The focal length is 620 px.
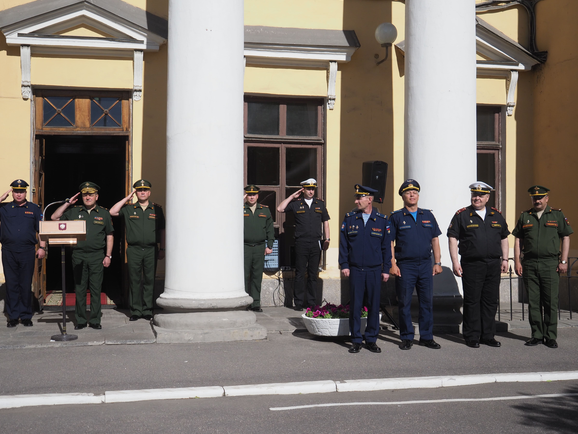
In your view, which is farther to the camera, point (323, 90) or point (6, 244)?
point (323, 90)

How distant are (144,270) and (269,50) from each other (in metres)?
4.33

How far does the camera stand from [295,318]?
30.3 feet

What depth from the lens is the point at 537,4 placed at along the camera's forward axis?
11.9 metres

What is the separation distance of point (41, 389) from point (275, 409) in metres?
2.12

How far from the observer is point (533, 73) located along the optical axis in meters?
11.9

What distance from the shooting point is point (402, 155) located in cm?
1121

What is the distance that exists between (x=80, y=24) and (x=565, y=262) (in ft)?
26.3

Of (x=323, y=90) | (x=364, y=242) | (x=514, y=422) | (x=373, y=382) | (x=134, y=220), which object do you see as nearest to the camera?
(x=514, y=422)

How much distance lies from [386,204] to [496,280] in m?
3.69

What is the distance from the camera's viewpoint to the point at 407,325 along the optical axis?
7400 mm

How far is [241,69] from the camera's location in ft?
26.9

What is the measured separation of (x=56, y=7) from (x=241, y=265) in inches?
204

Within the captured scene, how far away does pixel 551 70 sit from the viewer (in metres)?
11.5

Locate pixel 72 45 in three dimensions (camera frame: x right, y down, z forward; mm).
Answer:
(-3442, -2723, 9883)

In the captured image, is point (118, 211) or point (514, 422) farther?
point (118, 211)

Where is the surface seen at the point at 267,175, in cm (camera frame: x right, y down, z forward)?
(-38, -73, 1107)

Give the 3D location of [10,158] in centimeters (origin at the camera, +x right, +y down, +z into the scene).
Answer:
(-443, -94, 987)

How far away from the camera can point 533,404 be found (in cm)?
517

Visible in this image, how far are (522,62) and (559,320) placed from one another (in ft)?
16.4

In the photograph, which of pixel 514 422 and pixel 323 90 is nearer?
pixel 514 422

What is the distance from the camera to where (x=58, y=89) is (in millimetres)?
10120

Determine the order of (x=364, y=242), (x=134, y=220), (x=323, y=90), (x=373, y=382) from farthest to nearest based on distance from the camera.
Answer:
(x=323, y=90)
(x=134, y=220)
(x=364, y=242)
(x=373, y=382)
